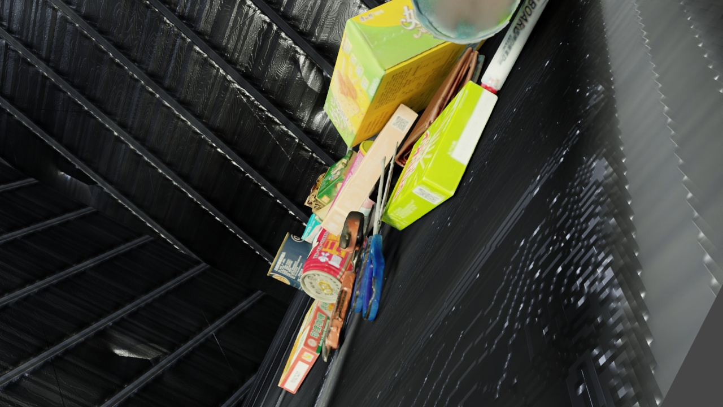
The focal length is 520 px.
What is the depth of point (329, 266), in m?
0.642
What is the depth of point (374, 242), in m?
0.456
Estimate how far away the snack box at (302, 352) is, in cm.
70.7
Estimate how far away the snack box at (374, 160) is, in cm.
61.5
